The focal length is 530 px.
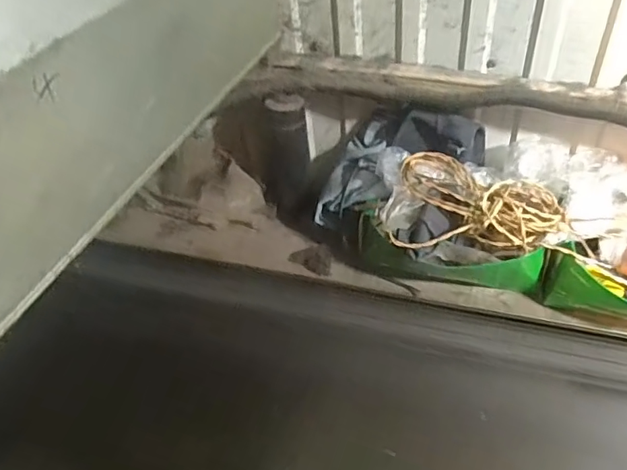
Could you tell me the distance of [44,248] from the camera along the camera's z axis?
38.7cm

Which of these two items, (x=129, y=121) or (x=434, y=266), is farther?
(x=434, y=266)

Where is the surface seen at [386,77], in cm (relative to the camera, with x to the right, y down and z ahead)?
(11.9, -24.3, 84.7)

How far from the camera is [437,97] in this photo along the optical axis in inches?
32.56

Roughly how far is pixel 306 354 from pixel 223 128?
536 millimetres

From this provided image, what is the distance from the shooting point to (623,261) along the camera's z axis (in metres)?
0.778

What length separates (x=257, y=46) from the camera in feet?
2.304

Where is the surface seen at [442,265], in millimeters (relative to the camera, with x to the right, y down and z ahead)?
(206, 49, 810)

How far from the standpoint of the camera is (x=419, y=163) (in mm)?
846

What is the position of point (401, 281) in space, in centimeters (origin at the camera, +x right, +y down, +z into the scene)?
(15.3, 8.0, 88.8)

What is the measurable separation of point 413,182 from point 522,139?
0.209 metres

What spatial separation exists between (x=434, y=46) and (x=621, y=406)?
66.1cm

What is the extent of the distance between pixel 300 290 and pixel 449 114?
36.1 cm

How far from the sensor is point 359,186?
2.975 ft

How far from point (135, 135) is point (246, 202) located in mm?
596

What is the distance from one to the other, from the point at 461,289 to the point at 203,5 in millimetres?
582

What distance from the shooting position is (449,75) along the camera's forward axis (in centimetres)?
82.4

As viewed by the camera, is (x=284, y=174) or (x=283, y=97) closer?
(x=283, y=97)

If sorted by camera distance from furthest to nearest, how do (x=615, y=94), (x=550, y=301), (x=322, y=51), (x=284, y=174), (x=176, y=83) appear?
(x=284, y=174) → (x=322, y=51) → (x=550, y=301) → (x=615, y=94) → (x=176, y=83)

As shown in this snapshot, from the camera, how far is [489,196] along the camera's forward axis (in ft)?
2.601

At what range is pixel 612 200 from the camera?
2.581 feet

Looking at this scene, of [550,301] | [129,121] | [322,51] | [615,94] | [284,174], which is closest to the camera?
[129,121]

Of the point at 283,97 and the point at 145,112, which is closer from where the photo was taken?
the point at 145,112
